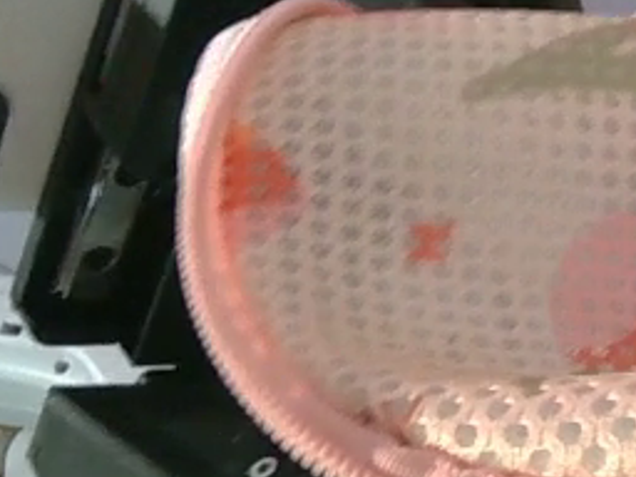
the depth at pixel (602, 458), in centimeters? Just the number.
8.9
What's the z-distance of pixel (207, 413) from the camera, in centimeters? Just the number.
22.5
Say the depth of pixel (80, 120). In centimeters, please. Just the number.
21.7
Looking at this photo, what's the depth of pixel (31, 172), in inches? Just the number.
8.6
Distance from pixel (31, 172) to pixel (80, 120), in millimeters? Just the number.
14
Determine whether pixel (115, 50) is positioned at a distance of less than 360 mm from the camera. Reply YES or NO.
YES
